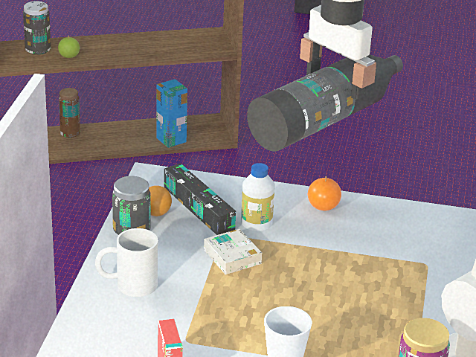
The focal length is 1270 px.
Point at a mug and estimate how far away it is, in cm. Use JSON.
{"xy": [133, 262], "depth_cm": 211.0}
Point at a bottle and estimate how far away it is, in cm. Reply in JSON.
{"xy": [314, 102], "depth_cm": 197.0}
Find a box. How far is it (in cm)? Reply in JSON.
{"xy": [232, 251], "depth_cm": 222.3}
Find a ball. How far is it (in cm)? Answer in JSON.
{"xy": [160, 200], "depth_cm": 231.7}
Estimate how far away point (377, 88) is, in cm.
206.1
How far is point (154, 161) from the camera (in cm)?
386.7
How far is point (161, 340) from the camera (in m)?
1.963
